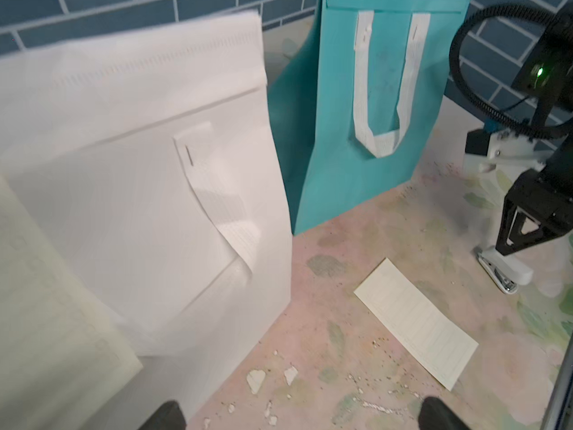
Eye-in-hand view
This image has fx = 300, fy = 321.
If the end effector should aim straight at the teal bag located at (x=356, y=93), what in-plane move is needed (mm)?
Answer:
right 55mm, up 68mm
If the end effector should aim straight at the white bag located at (x=120, y=127), what in-plane move is needed (mm)?
Answer:
left 80mm, up 67mm
What's the distance from the claw tips to the lined receipt located at (x=437, y=342) (mm)?
Answer:
308mm
Along the approach vector, what's the offset from the TCP to the white bag located at (x=120, y=127) (mm)?
Answer:
76mm
How much more must the gripper move forward for its fingers to be level with the teal bag located at (x=356, y=93) (mm)?
Answer:
257mm
